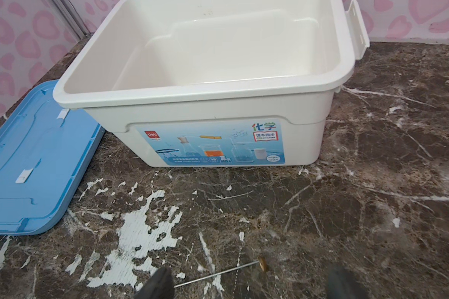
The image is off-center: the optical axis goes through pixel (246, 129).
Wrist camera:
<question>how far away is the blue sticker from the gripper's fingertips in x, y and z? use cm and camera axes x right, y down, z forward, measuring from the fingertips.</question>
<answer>(-1.0, -4.1, 22.7)</answer>
